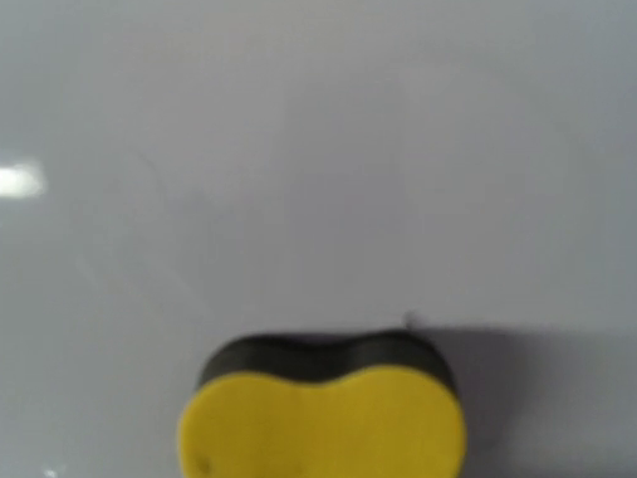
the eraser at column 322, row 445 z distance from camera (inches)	3.1
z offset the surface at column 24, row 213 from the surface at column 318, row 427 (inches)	0.9
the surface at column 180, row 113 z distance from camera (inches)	3.9
